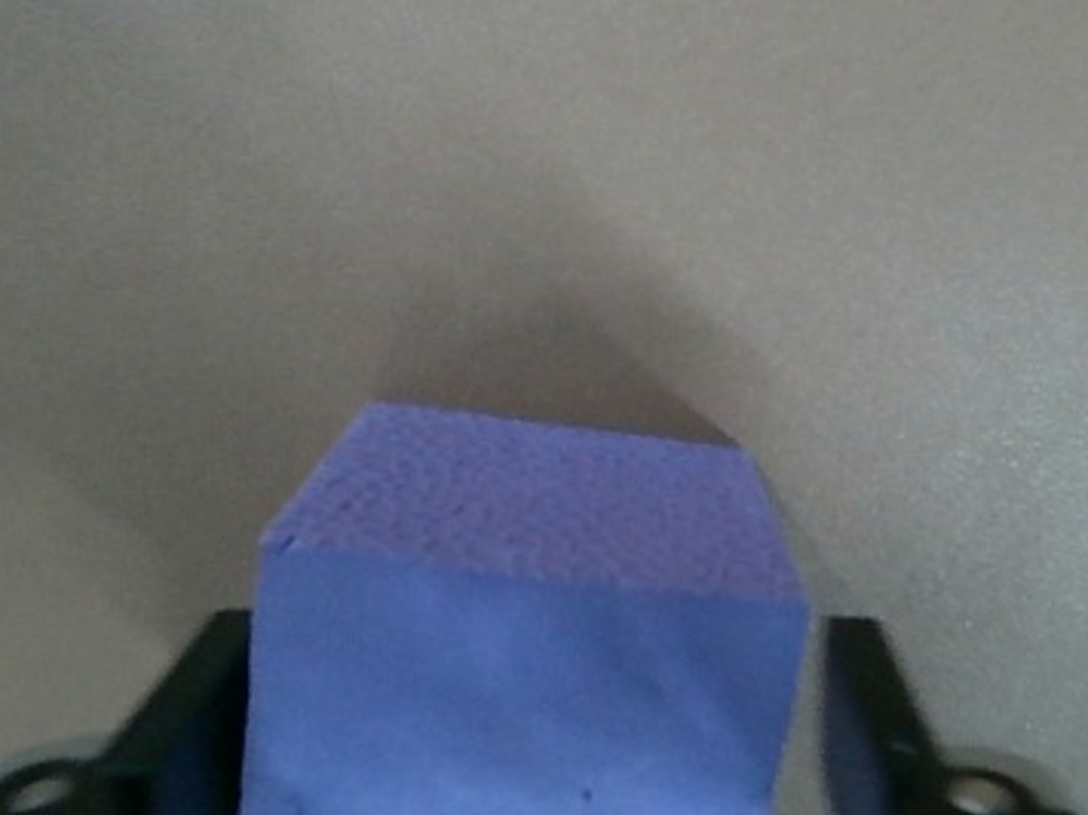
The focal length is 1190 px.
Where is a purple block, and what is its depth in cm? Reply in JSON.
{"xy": [531, 632], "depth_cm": 12.9}
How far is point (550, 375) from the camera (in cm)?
18.7
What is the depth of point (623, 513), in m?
0.152
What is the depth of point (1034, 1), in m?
0.182
